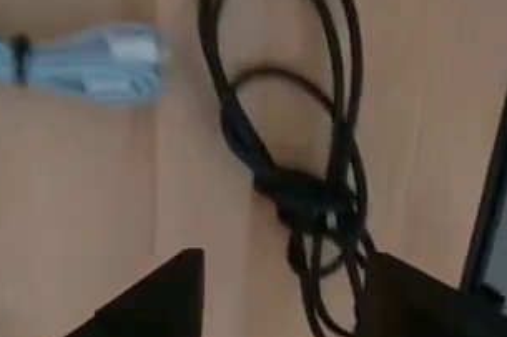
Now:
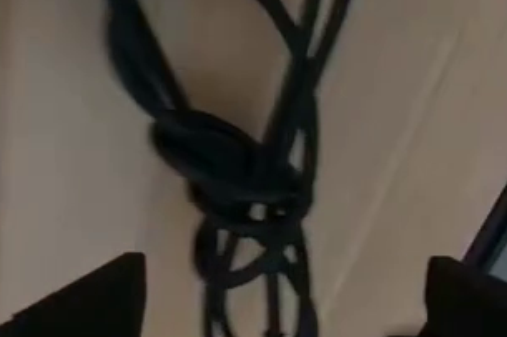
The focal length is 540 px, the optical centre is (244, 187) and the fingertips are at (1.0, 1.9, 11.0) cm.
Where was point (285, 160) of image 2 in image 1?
[344, 182]
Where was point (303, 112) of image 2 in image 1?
[349, 151]
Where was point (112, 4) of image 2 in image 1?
[222, 103]
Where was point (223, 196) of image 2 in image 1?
[306, 213]
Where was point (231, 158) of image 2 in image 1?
[307, 190]
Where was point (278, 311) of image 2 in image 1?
[360, 291]
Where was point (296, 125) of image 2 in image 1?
[347, 159]
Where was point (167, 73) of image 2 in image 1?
[258, 139]
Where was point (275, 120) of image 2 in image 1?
[332, 159]
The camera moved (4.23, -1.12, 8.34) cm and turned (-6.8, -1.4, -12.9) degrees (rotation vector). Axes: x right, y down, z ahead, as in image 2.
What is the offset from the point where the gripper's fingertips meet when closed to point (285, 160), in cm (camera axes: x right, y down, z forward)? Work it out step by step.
Same point in image 1: (344, 182)
Lens distortion: small
Corrected for the turn = (344, 182) rotated by (6.8, 1.4, 12.9) degrees = (364, 142)
Disparity in x = 364 − 285 = 79 px
Pixels from centre = 364 − 244 = 120 px
Depth = (focal length × move right − pixels from centre × move ahead) ÷ disparity = (540 × 4.23 − 120 × 8.34) ÷ 79 = (2284.2 − 1000.8) ÷ 79 = 1283.4 ÷ 79 = 16.2 cm
Right of the camera = (x − centre x) × depth ÷ focal length = (285 − 244) × 16.2 ÷ 540 = 1.2 cm
Down from the camera = (y − centre y) × depth ÷ focal length = (160 − 187) × 16.2 ÷ 540 = -0.8 cm
From the fingertips = (right, down, depth) − fingertips = (1.2, -0.8, 16.2) − (1.0, 1.9, 11.0) = (0.2, -2.7, 5.2) cm
If I closed now, would that point be between the fingertips? no
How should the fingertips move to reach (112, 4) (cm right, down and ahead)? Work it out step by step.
Same point in image 1: (222, 103)
Lens distortion: small
Corrected for the turn = (222, 103) rotated by (6.8, 1.4, 12.9) degrees = (262, 35)
Disparity in x = 262 − 112 = 150 px
Pixels from centre = 262 − 244 = 18 px
Depth = (focal length × move right − pixels from centre × move ahead) ÷ disparity = (540 × 4.23 − 18 × 8.34) ÷ 150 = (2284.2 − 150.12) ÷ 150 = 2134.08 ÷ 150 = 14.2 cm
Right of the camera = (x − centre x) × depth ÷ focal length = (112 − 244) × 14.2 ÷ 540 = -3.5 cm
Down from the camera = (y − centre y) × depth ÷ focal length = (4 − 187) × 14.2 ÷ 540 = -4.8 cm
From the fingertips = (right, down, depth) − fingertips = (-3.5, -4.8, 14.2) − (1.0, 1.9, 11.0) = (-4.5, -6.7, 3.2) cm
If I closed now, would that point be between the fingertips? no
